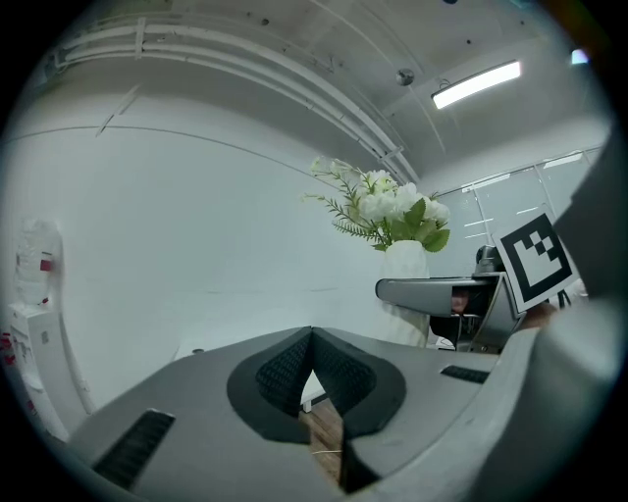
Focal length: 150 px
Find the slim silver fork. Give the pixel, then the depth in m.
I'd need a view that shows the slim silver fork, and this one doesn't.
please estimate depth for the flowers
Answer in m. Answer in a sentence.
The camera is 0.17 m from the flowers.
